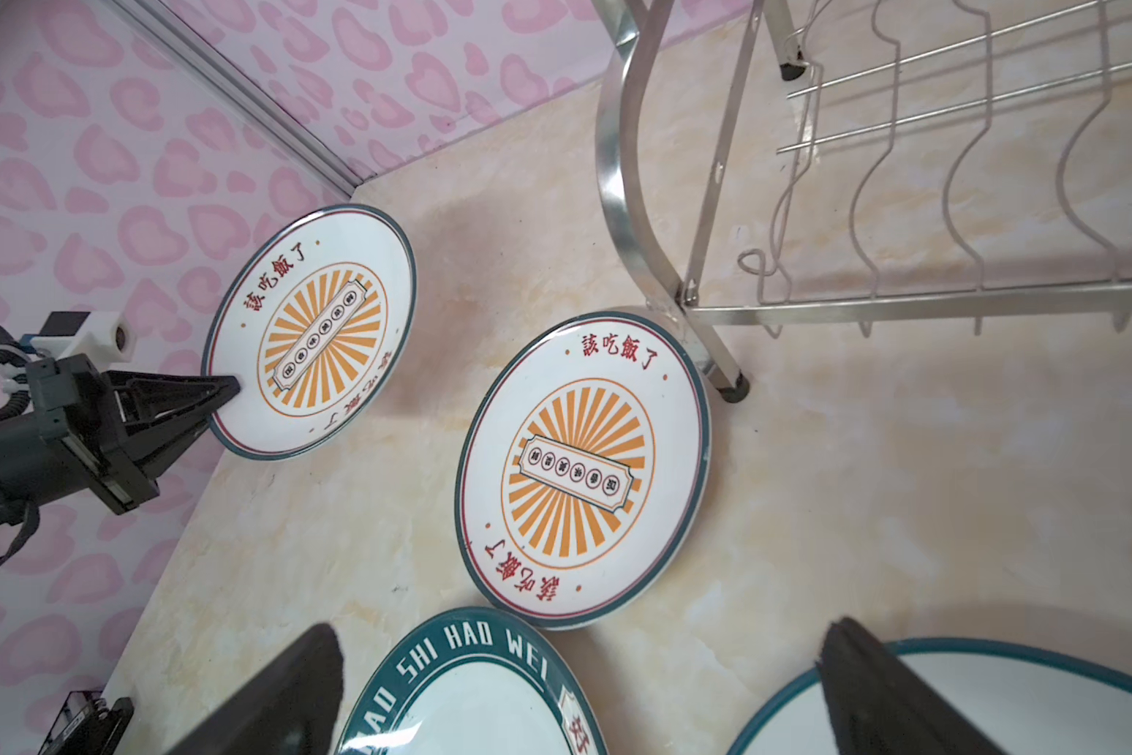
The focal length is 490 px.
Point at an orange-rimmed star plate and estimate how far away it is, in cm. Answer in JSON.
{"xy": [310, 327], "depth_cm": 40.5}
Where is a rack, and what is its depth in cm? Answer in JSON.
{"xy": [1027, 151], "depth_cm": 23.5}
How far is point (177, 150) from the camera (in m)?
0.660
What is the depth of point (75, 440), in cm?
30.4
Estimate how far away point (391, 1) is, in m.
0.531
